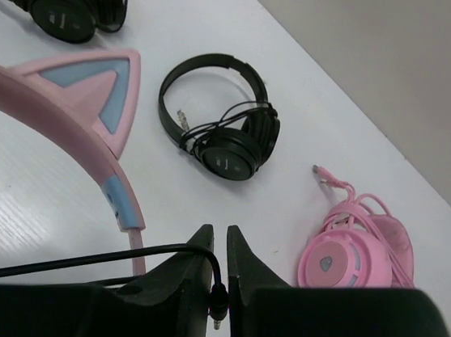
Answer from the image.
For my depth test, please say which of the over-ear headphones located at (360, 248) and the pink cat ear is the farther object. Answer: the over-ear headphones
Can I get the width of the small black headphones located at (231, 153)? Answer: 16.6 cm
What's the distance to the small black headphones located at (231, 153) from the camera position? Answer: 34.9 cm
